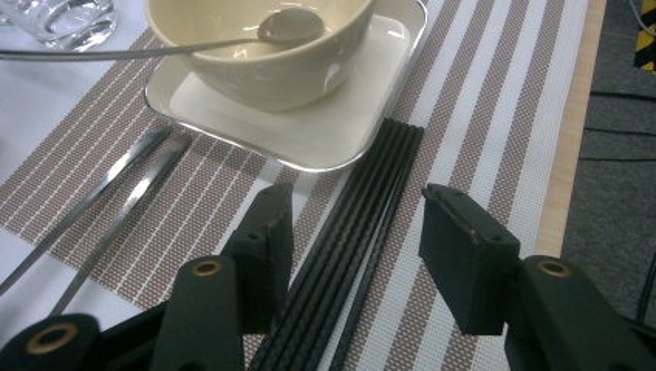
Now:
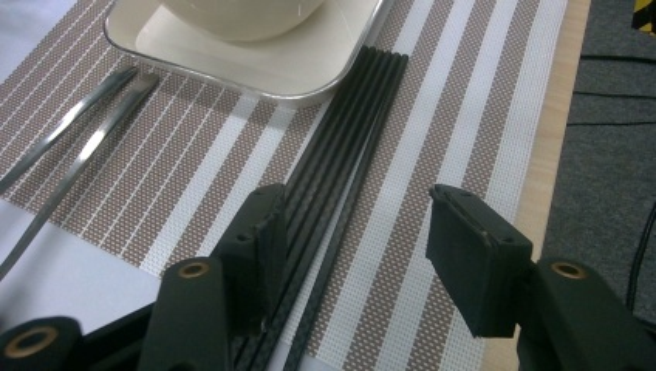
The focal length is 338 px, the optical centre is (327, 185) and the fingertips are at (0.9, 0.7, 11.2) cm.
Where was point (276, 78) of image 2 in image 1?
[300, 143]
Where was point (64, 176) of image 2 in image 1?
[103, 230]
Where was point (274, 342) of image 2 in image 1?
out of view
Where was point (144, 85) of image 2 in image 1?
[178, 145]
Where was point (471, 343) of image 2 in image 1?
out of view
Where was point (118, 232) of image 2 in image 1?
[151, 290]
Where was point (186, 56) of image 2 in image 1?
[216, 119]
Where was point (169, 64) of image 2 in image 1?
[200, 126]
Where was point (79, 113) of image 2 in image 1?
[120, 170]
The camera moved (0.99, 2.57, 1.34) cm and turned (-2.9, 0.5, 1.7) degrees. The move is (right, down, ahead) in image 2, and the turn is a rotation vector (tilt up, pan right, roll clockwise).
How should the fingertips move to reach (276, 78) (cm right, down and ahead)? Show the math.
Same point in image 1: (300, 143)
Lens distortion: small
With the camera's turn undone = (300, 143) rotated by (2.9, -0.5, -1.7) degrees = (295, 126)
Parallax in y = 126 - 78 = 48 px
Pixels from centre = 126 - 185 = -59 px
Depth = (focal length * move down - pixels from centre * move ahead) / parallax = (338 * 2.57 - (-59) * 1.34) / 48 = (868.66 - (-79.06)) / 48 = 947.72 / 48 = 19.7 cm
Right of the camera = (x - centre x) * depth / focal length = (276 - 327) * 19.7 / 338 = -3.0 cm
Down from the camera = (y - centre y) * depth / focal length = (78 - 185) * 19.7 / 338 = -6.2 cm
Offset = (right, down, depth) - fingertips = (-3.0, -6.2, 19.7) - (0.9, 0.7, 11.2) = (-3.9, -6.9, 8.5) cm
Between the fingers? no
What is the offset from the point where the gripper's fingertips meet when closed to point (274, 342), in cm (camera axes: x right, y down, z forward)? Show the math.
Same point in image 1: out of view, so can't triangulate
Estimated depth ~ 13.5 cm
Right of the camera = (x - centre x) * depth / focal length = (274 - 327) * 13.5 / 338 = -2.1 cm
Down from the camera = (y - centre y) * depth / focal length = (342 - 185) * 13.5 / 338 = 6.3 cm
Offset = (right, down, depth) - fingertips = (-2.1, 6.3, 13.5) - (0.9, 0.7, 11.2) = (-3.0, 5.6, 2.3) cm
Between the fingers? no
